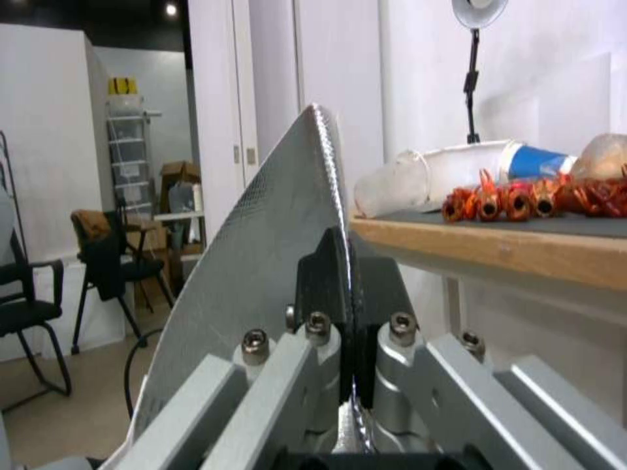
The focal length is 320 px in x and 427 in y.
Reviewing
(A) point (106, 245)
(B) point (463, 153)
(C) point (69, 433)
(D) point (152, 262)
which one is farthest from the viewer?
(D) point (152, 262)

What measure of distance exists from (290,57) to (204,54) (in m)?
0.34

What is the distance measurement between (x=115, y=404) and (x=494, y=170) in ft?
6.07

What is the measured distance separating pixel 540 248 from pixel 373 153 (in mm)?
1258

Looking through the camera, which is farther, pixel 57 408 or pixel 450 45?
pixel 57 408

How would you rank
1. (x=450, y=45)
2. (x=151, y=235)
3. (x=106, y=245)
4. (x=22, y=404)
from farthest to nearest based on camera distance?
(x=151, y=235) → (x=106, y=245) → (x=22, y=404) → (x=450, y=45)

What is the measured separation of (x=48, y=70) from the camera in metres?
2.82

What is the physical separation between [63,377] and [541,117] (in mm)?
2558

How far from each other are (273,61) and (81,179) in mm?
2607

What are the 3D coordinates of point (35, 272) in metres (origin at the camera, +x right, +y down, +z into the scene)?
(-1.785, 0.174, 2.010)

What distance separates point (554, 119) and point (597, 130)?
10.4 cm

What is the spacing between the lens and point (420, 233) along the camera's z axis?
0.38m

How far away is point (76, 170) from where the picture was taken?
114.37 inches

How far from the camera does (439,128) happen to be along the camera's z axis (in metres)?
1.21

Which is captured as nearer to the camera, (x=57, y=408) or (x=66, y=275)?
(x=57, y=408)

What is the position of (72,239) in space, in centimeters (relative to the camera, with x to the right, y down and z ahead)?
(-222.5, 2.6, 289.0)

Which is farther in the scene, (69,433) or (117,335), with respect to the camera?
(117,335)

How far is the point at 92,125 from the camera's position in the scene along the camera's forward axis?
2962mm

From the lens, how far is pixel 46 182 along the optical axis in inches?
110.30

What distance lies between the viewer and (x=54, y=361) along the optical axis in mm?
2139

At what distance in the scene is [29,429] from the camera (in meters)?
1.50

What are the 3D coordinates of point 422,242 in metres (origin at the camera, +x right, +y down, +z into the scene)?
(0.127, 0.006, 0.375)

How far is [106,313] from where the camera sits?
2306mm
